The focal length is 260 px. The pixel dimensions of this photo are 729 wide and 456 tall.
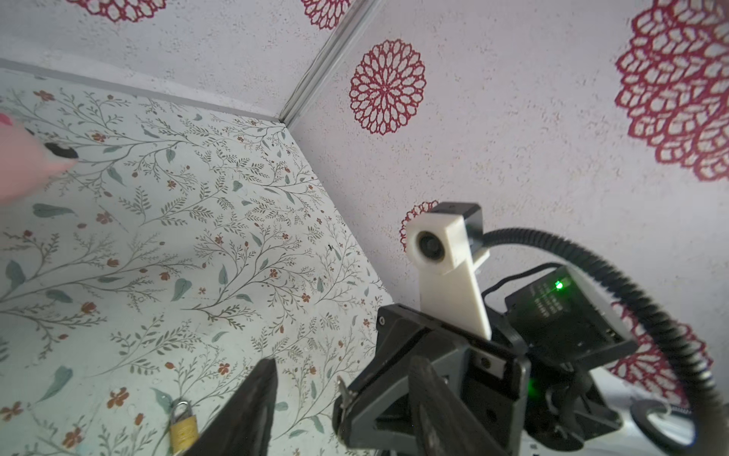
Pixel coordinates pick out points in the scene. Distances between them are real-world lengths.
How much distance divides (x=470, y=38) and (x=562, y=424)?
0.623 m

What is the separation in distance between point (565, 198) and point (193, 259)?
0.685m

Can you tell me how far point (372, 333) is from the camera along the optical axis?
0.559 m

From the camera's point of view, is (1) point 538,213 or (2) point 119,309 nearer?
(2) point 119,309

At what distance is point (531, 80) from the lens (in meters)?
0.499

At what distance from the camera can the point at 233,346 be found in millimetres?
355

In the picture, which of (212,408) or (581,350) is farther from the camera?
(212,408)

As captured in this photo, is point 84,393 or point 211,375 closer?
point 84,393

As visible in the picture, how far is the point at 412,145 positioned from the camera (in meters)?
0.643

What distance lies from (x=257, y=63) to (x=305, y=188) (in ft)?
0.988

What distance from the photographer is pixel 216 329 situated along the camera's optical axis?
0.351m

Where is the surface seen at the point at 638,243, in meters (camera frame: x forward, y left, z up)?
(0.466, -0.542, -0.031)

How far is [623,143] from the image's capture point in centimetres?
45.1

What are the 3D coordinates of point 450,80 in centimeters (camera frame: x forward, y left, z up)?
(57.2, -24.1, 30.6)

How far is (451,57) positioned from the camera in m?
0.563

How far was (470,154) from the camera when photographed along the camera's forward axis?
22.83 inches

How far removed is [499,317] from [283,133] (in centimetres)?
69.8
